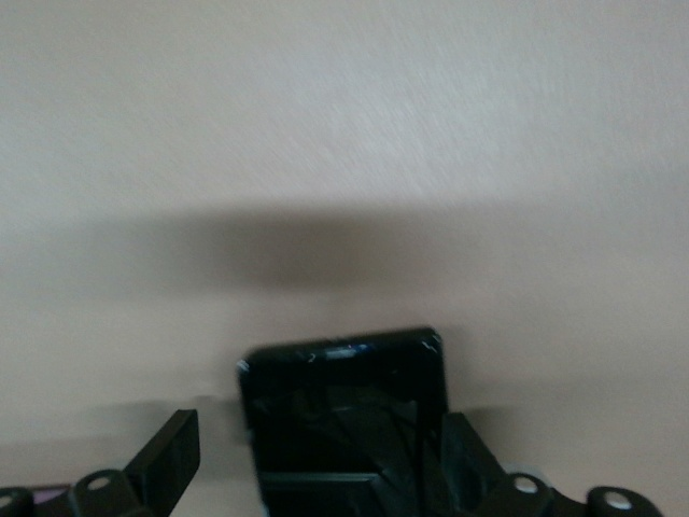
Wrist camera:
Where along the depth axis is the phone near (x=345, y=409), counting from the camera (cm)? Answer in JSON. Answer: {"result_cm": 14.3}
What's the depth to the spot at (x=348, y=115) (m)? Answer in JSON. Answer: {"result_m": 0.133}
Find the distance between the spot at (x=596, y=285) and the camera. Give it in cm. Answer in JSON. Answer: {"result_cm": 14.1}
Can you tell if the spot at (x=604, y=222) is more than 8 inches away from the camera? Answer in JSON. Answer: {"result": false}
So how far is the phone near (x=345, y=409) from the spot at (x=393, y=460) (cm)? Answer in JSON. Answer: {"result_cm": 2.6}
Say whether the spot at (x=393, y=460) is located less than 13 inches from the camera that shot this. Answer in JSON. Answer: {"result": true}
